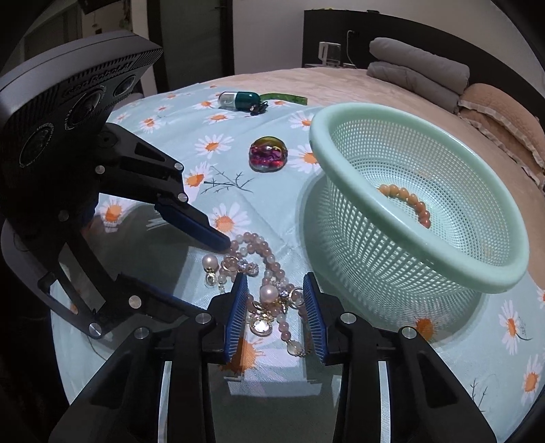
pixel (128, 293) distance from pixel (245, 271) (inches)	3
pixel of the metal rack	not found
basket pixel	(408, 218)
